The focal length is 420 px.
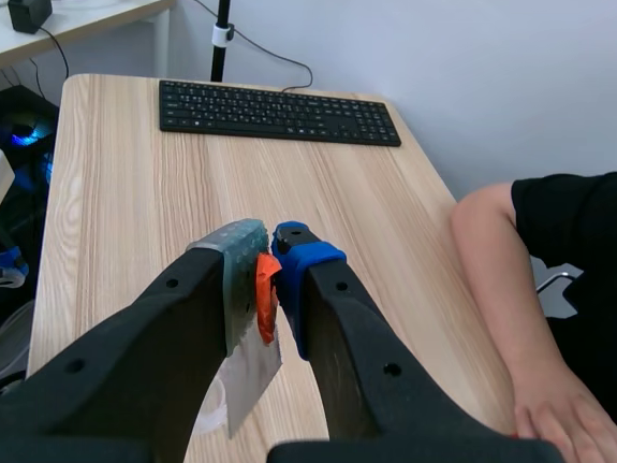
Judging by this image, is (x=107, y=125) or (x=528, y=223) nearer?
(x=528, y=223)

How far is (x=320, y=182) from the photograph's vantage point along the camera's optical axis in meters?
0.646

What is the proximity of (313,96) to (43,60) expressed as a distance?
2.739 feet

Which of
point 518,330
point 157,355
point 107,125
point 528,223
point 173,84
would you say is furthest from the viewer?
point 173,84

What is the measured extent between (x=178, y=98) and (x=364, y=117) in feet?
1.072

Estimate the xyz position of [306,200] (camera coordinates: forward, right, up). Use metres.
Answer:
(0.613, -0.003, 0.045)

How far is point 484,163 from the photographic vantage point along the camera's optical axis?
0.821 meters

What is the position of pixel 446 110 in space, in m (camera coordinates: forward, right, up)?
(0.800, 0.266, 0.233)

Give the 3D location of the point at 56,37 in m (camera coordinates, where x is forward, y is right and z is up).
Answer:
(0.717, -0.438, 0.338)

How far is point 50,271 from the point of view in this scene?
0.444 metres

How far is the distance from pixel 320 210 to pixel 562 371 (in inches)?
13.98

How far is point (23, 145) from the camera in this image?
0.879 metres

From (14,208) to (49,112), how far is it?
0.290 m

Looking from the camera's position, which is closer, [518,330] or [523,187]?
[518,330]

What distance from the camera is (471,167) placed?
2.742 ft

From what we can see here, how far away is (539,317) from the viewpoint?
50.6 cm

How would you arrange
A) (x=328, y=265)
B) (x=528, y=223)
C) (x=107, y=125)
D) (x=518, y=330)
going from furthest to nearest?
1. (x=107, y=125)
2. (x=528, y=223)
3. (x=518, y=330)
4. (x=328, y=265)

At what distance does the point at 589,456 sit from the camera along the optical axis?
370 mm

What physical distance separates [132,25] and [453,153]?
77.2cm

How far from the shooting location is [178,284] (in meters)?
0.089

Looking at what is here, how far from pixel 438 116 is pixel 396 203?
0.870 feet

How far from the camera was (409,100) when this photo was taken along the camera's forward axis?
0.829 metres

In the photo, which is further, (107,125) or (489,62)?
(489,62)
